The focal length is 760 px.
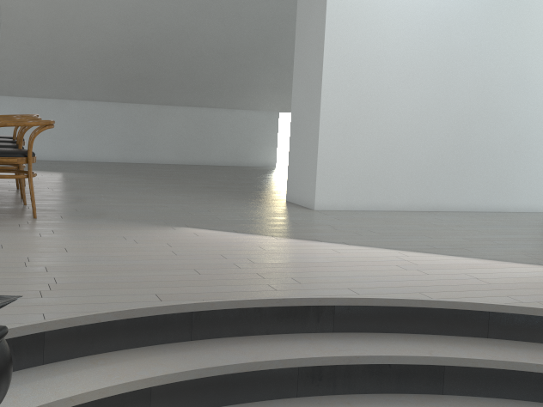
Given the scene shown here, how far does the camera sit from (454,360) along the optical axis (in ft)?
11.6

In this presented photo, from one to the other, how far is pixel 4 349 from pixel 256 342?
1538 mm

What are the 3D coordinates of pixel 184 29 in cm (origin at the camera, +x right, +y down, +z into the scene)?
(-119, -236, 1018)

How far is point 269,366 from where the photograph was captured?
3.33 meters

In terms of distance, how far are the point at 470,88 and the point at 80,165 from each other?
18.3ft

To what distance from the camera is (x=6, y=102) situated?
10.8 m

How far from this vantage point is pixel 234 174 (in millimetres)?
10542

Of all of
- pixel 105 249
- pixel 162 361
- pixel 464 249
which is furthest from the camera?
pixel 464 249

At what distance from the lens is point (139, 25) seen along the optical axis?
9.95m

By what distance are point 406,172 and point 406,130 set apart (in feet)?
1.35

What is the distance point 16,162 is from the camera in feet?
18.1

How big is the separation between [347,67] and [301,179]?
1.18 metres

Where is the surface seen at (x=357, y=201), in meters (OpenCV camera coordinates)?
(0.82, -0.02, 7.31)

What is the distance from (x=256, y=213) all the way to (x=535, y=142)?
3.25 metres

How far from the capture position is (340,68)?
7.06 m

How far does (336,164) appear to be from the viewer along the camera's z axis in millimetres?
7176

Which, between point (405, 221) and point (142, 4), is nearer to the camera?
point (405, 221)

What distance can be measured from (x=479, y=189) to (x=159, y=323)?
202 inches

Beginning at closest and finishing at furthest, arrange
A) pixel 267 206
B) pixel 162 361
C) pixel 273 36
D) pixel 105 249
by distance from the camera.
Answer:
pixel 162 361, pixel 105 249, pixel 267 206, pixel 273 36

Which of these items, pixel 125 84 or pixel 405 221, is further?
pixel 125 84

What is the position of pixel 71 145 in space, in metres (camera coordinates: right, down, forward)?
(-2.96, -0.86, 11.22)

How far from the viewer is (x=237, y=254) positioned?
4735 mm

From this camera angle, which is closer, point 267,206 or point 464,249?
point 464,249
